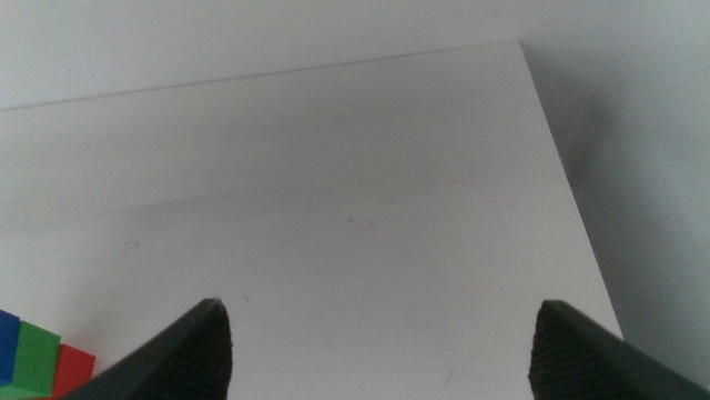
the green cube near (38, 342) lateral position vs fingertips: left: 254 mm
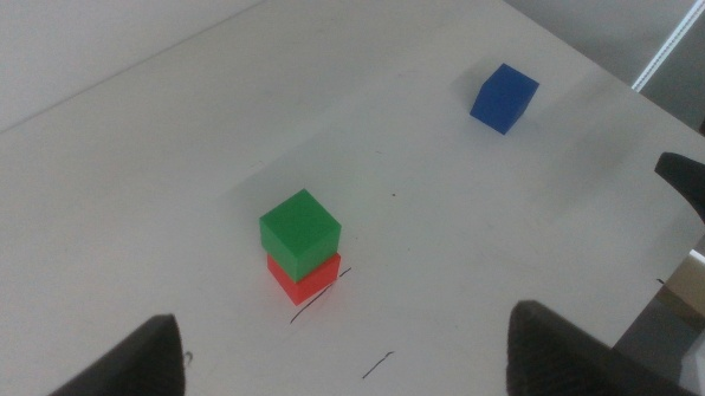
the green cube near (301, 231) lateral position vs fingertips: left: 28 mm
